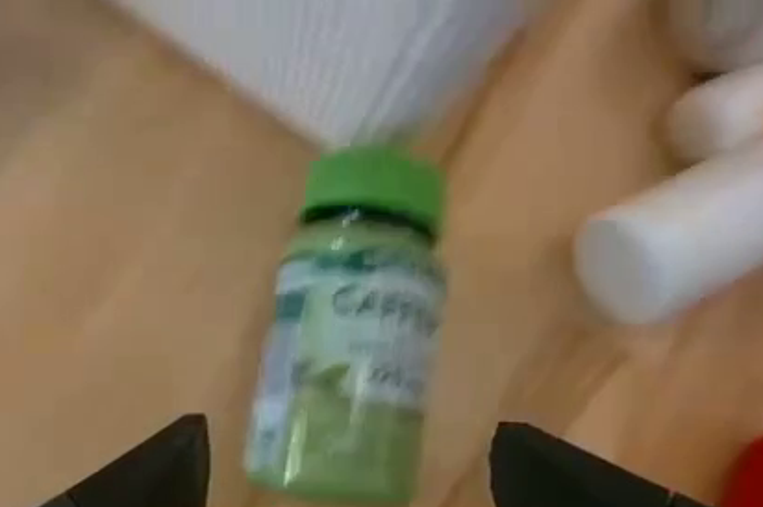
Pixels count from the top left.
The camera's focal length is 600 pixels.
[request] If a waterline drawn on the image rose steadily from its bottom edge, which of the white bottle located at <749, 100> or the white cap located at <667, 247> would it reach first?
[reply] the white cap
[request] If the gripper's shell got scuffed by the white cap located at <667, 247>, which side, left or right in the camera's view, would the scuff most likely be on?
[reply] right
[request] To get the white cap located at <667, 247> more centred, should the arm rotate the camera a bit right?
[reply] yes
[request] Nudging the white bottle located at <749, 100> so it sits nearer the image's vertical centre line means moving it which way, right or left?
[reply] left
